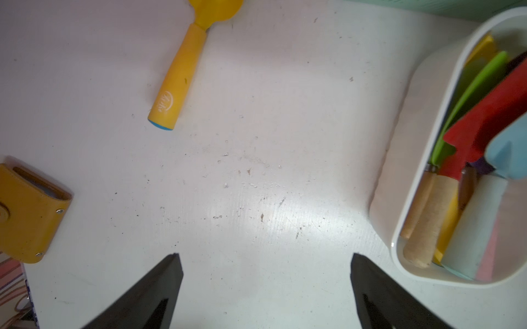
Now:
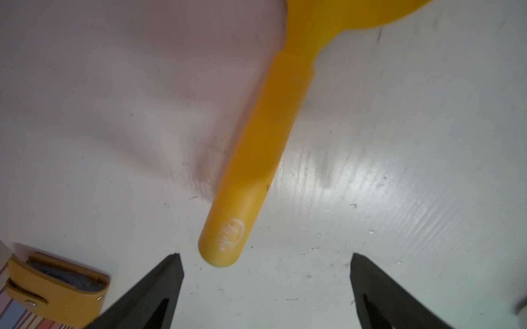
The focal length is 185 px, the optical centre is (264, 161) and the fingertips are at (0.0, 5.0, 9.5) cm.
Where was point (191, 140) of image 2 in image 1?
[150, 69]
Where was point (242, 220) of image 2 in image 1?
[172, 94]
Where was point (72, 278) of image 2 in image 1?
[42, 188]
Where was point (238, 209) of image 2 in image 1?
[170, 85]
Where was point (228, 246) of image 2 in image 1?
[163, 109]
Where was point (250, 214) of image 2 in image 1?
[176, 93]
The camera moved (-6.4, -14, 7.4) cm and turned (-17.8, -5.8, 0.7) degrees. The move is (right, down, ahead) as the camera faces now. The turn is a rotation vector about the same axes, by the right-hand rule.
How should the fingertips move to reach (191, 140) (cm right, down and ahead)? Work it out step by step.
In image 1: (150, 69)
Lens distortion: small
Corrected for the turn = (150, 69) rotated by (17.8, 5.8, -0.7) degrees = (150, -7)
Disparity in y = -7 − 140 = -147 px
Pixels from centre = -7 − 161 = -168 px
Depth = (focal length × move down − pixels from centre × move ahead) ÷ disparity = (185 × (-14) − (-168) × 7.4) ÷ (-147) = (-2590 − (-1243.2)) ÷ (-147) = -1346.8 ÷ (-147) = 9.2 cm
Right of the camera = (x − centre x) × depth ÷ focal length = (191 − 264) × 9.2 ÷ 185 = -3.6 cm
Down from the camera = (y − centre y) × depth ÷ focal length = (140 − 161) × 9.2 ÷ 185 = -1.0 cm
From the fingertips = (right, down, depth) − fingertips = (-3.6, -1.0, 9.2) − (0.0, 5.0, 9.5) = (-3.6, -6.0, -0.3) cm
Between the fingers? no
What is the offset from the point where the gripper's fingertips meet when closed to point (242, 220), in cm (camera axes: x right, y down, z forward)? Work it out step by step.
In image 1: (172, 94)
Lens distortion: small
Corrected for the turn = (172, 94) rotated by (17.8, 5.8, -0.7) degrees = (179, 25)
Disparity in y = 25 − 220 = -195 px
Pixels from centre = 25 − 161 = -136 px
Depth = (focal length × move down − pixels from centre × move ahead) ÷ disparity = (185 × (-14) − (-136) × 7.4) ÷ (-195) = (-2590 − (-1006.4)) ÷ (-195) = -1583.6 ÷ (-195) = 8.1 cm
Right of the camera ≈ -1.0 cm
Down from the camera ≈ 2.4 cm
From the fingertips = (right, down, depth) − fingertips = (-1.0, 2.4, 8.1) − (0.0, 5.0, 9.5) = (-1.0, -2.6, -1.4) cm
Between the fingers? no
